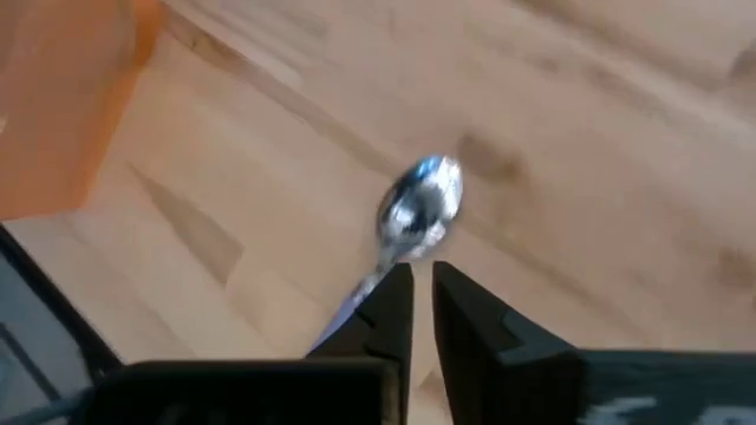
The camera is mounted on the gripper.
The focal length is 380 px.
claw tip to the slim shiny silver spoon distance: 0.081 metres
